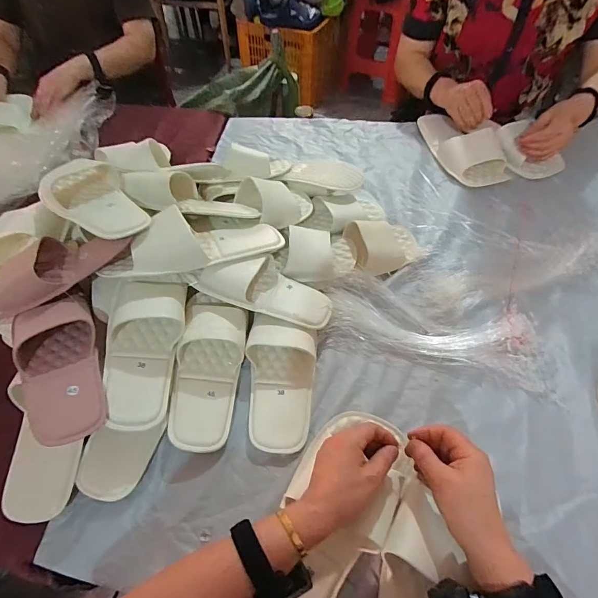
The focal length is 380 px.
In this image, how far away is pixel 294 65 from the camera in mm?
1972

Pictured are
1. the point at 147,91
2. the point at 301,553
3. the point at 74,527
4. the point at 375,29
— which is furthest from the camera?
the point at 375,29

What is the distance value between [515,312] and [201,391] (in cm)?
47.2

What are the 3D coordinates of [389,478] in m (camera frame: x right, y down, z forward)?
(0.103, 0.208, 0.432)

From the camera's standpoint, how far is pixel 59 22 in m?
1.031

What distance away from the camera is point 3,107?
0.879m

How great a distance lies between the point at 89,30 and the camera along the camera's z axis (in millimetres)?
1078

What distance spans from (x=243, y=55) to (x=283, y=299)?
2.059 meters

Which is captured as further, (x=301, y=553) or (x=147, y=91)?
(x=147, y=91)

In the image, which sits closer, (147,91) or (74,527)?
(74,527)

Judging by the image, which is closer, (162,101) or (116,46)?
(116,46)

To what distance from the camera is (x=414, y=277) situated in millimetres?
640

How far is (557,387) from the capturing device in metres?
0.533

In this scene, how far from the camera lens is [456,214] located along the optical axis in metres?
0.747

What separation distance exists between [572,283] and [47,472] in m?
0.818

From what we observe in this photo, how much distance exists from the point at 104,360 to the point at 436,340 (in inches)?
18.42

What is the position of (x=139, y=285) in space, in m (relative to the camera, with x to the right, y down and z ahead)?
(-0.227, -0.019, 0.527)

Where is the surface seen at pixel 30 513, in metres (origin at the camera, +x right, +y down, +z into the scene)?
(-0.327, 0.261, 0.435)

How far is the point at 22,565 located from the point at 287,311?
18.07 inches

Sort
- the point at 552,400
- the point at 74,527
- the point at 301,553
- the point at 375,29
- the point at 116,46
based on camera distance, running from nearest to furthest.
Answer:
the point at 301,553 → the point at 74,527 → the point at 552,400 → the point at 116,46 → the point at 375,29

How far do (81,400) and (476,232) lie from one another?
2.285 feet

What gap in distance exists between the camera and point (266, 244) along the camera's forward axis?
57.7 centimetres

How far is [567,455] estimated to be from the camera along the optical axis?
477 millimetres
